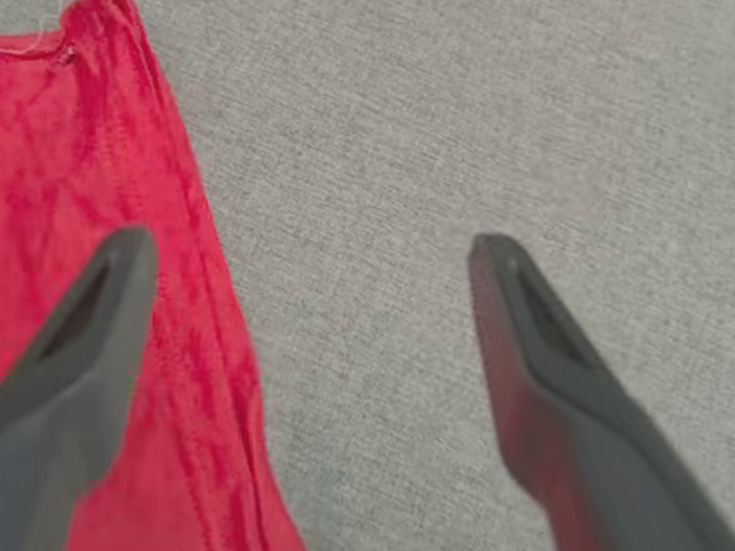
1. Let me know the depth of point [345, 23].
about 27.2 cm
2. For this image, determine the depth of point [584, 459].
about 7.8 cm
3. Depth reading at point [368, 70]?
about 26.9 cm
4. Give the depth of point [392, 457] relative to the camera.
about 24.1 cm
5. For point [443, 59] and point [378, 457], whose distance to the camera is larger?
point [443, 59]
